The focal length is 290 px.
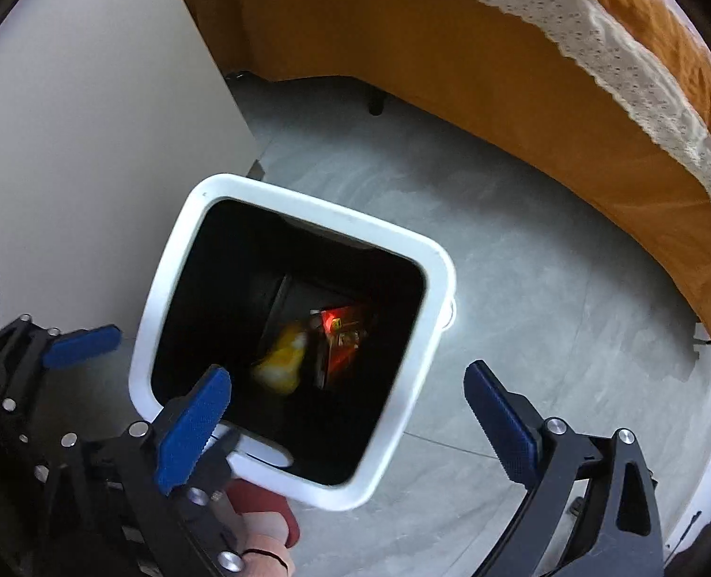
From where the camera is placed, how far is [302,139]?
518mm

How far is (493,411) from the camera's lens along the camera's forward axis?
8.5 cm

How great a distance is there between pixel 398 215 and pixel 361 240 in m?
0.33

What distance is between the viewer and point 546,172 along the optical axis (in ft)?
1.28

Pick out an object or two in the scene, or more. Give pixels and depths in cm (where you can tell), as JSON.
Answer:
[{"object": "bin", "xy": [438, 280], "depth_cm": 18.7}, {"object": "cup", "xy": [282, 363]}]

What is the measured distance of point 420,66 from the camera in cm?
30.3

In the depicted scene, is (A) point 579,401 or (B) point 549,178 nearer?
(A) point 579,401

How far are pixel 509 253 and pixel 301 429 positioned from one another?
463 mm

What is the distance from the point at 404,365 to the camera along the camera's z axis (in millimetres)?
182

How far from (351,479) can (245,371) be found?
26.5 centimetres

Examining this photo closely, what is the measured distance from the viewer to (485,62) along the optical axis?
244mm

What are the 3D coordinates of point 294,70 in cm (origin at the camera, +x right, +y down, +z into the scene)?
(-9.9, -36.7, 37.9)

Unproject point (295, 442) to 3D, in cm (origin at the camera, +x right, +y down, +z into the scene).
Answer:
(-5.4, 14.2, 23.7)

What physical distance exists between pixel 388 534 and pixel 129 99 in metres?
0.76

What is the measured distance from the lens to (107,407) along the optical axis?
1.448ft

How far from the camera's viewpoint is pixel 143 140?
7.56 inches

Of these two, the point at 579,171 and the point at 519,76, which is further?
the point at 579,171

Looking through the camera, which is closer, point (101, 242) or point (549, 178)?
point (101, 242)
